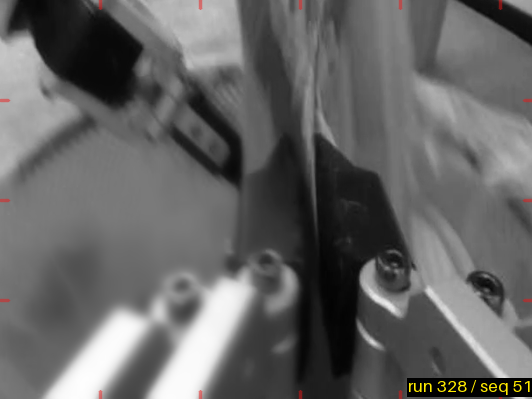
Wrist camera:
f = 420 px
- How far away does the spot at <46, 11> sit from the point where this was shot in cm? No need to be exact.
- Close to 16 centimeters.
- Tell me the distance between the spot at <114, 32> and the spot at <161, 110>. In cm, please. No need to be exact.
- approx 3 centimeters
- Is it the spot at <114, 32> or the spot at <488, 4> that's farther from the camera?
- The spot at <488, 4> is farther.
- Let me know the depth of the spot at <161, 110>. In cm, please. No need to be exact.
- I'd say 20 centimeters.
